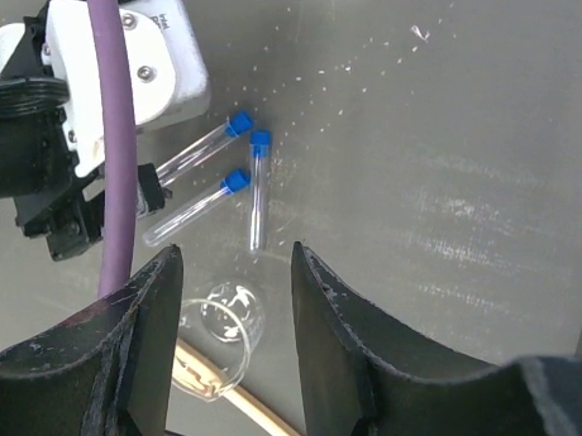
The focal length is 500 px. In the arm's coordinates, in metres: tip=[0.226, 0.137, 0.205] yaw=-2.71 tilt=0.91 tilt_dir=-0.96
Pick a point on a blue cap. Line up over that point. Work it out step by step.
Blue cap: at (237, 180)
Spot straight below the gripper: (304, 223)
Gap right in the image ≈ -0.045 m
Gap up in the image ≈ 0.029 m
Image right, in the arm's axes = (cos(yaw), sin(yaw)) = (cos(-2.71), sin(-2.71)) = (-0.908, -0.418)
Image up, in the arm's axes = (-sin(yaw), cos(yaw)) = (0.418, -0.908)
Move = gap right · image right + gap up · image up = -0.045 · (-0.908, -0.418) + 0.029 · (0.418, -0.908) = (0.053, -0.008) m
Target = tip + move = (0.226, 0.137) + (0.053, -0.008) = (0.279, 0.129) m
Length of the move = √(0.053² + (-0.008)²) = 0.054 m
Lined up already (within 0.02 m)? 0.054 ≥ 0.02, so no
